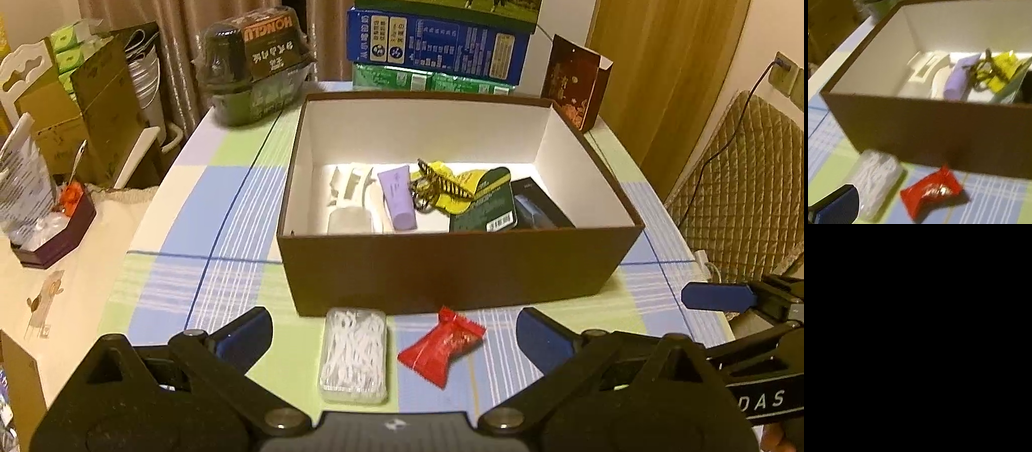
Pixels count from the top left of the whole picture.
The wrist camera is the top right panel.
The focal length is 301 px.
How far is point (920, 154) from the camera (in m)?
0.36
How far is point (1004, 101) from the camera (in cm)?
35.2
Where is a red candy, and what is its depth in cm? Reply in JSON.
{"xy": [933, 193], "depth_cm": 31.7}
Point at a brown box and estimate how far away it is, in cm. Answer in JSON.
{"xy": [979, 143], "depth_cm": 31.0}
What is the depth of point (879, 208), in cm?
34.4
